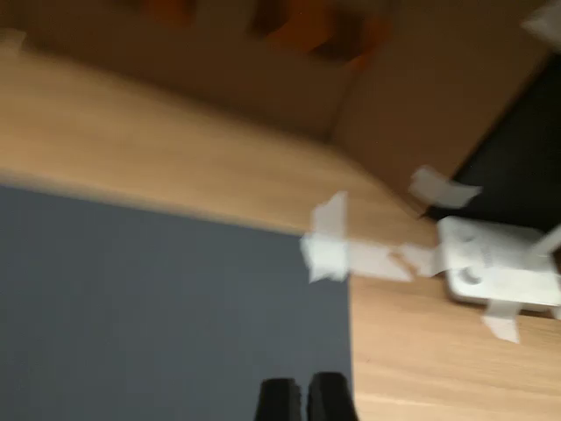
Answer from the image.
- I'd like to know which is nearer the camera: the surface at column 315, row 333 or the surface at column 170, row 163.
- The surface at column 315, row 333.
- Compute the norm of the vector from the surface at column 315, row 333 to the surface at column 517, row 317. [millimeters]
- About 189 mm.
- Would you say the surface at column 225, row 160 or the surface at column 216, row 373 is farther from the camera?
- The surface at column 225, row 160.
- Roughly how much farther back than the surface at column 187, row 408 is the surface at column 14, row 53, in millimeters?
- About 176 mm.
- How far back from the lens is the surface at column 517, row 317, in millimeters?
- About 473 mm.
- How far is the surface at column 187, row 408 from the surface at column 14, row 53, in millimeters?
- About 398 mm.
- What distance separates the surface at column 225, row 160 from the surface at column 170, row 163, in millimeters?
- About 53 mm.
